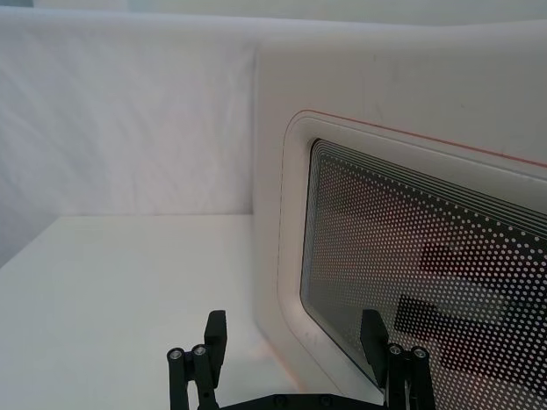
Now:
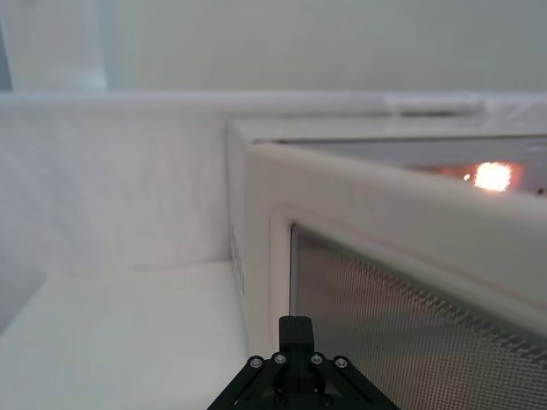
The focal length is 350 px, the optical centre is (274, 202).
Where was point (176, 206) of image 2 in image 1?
[196, 148]
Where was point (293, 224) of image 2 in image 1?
[315, 139]
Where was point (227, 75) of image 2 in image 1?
[261, 4]
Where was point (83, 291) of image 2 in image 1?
[93, 231]
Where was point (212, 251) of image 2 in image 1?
[233, 202]
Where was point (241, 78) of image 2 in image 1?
[276, 8]
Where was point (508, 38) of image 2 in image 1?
out of view
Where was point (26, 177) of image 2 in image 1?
[38, 105]
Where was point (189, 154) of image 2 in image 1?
[211, 88]
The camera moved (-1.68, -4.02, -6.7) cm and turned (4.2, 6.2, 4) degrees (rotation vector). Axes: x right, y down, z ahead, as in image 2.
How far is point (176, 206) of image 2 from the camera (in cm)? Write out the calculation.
Same point in image 1: (196, 148)
Lens distortion: small
With the camera's turn undone = (196, 148) rotated by (-4.2, -6.2, -4) degrees = (153, 180)
Disparity in y = 180 − 206 = -26 px
Pixels from centre = 180 − 202 = -22 px
Depth = (focal length × move down − pixels from centre × move ahead) / disparity = (350 × (-4.02) − (-22) × (-6.7)) / (-26) = (-1407 − 147.4) / (-26) = -1554.4 / (-26) = 59.8 cm
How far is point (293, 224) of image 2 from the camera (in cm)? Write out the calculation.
Same point in image 1: (315, 139)
Lens distortion: small
With the camera's turn undone = (315, 139) rotated by (-4.2, -6.2, -4) degrees = (273, 164)
Disparity in y = 164 − 224 = -60 px
Pixels from centre = 164 − 202 = -38 px
Depth = (focal length × move down − pixels from centre × move ahead) / disparity = (350 × (-4.02) − (-38) × (-6.7)) / (-60) = (-1407 − 254.6) / (-60) = -1661.6 / (-60) = 27.7 cm
